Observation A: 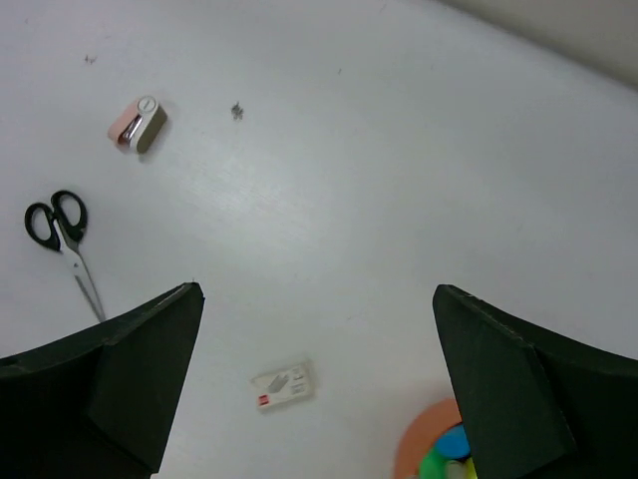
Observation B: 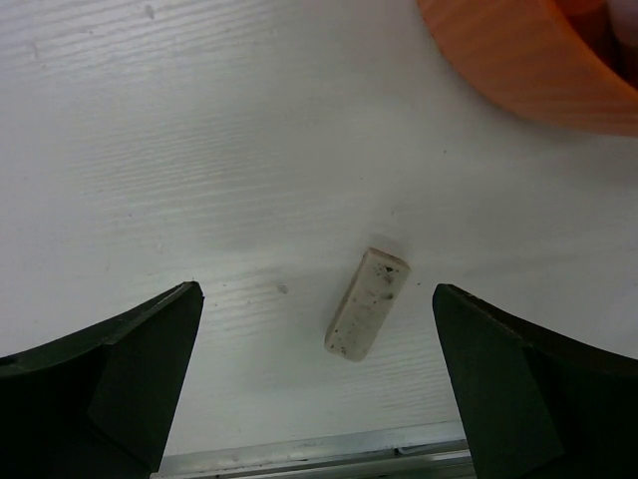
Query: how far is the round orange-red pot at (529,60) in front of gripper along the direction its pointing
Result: ~1.2 cm
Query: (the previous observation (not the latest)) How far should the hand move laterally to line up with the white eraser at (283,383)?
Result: left by 3.1 cm
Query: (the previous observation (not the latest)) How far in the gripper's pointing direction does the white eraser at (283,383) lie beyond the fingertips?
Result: ~6.1 cm
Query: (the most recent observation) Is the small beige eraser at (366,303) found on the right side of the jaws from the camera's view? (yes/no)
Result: yes
